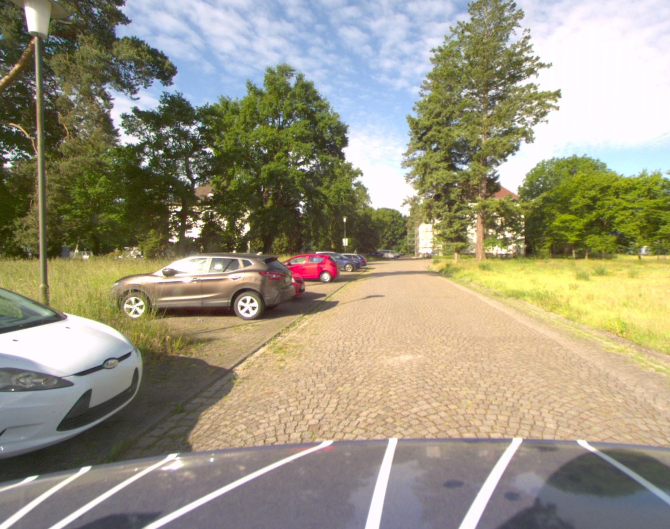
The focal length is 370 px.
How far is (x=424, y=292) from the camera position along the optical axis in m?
14.0

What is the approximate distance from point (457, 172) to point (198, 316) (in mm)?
35835

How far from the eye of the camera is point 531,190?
59.1m

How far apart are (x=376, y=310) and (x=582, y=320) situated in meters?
5.11

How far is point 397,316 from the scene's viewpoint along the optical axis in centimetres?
907

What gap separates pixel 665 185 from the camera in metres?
29.3

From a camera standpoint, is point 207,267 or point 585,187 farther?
point 585,187

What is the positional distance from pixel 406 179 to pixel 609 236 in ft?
81.3

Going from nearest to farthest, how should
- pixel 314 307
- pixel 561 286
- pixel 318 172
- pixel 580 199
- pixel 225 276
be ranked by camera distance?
pixel 225 276 < pixel 314 307 < pixel 561 286 < pixel 580 199 < pixel 318 172

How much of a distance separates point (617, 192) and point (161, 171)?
47653 mm

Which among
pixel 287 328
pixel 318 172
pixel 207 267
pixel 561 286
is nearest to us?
pixel 287 328

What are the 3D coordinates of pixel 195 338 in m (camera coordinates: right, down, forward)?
(-2.78, 1.51, 8.18)

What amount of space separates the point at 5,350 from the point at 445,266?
1139 inches

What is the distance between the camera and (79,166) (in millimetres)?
27839

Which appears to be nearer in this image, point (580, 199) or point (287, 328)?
point (287, 328)

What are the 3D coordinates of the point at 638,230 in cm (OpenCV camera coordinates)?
(3177, -353, 3383)

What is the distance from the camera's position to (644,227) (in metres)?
34.5

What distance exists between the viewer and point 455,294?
13.2 meters

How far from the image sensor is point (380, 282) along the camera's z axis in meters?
19.0

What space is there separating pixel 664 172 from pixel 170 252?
5814cm

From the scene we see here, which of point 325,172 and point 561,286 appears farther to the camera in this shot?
point 325,172

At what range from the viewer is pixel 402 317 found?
903 cm

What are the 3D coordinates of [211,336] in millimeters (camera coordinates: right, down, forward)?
(-2529, 1510, 8365)
